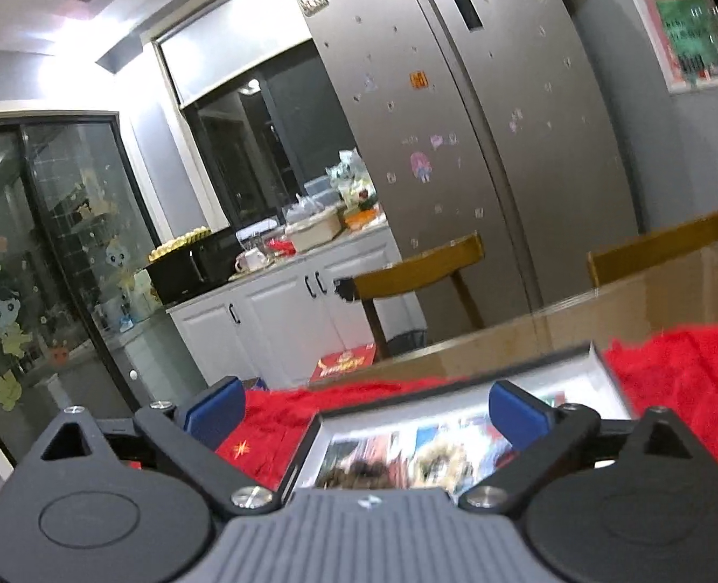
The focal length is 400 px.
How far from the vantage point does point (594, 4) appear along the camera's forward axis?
3.193ft

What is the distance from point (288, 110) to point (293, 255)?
0.881 m

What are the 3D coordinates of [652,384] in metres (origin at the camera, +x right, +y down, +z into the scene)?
(0.282, 0.092, 0.307)

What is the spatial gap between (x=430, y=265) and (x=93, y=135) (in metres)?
2.238

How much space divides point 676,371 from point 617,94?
4.386 ft

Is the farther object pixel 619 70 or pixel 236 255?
pixel 236 255

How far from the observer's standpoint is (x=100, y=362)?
1.747 metres

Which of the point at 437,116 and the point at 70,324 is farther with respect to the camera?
the point at 70,324

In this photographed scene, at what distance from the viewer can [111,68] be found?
2.092m

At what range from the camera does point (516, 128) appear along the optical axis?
4.094 ft

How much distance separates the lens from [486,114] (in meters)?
1.250

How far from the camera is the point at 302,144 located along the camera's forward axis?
2.196 meters

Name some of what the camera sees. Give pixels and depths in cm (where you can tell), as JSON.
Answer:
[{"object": "glass-topped table", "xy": [645, 309]}, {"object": "red cloth", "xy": [710, 374], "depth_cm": 26.9}]

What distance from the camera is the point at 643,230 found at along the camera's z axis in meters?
1.332

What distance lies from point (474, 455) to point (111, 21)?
2.711 m

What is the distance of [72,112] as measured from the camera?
171.7 cm

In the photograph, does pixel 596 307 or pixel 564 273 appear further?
pixel 564 273

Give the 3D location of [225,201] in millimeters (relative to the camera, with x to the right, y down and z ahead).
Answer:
(-850, -571, 2418)
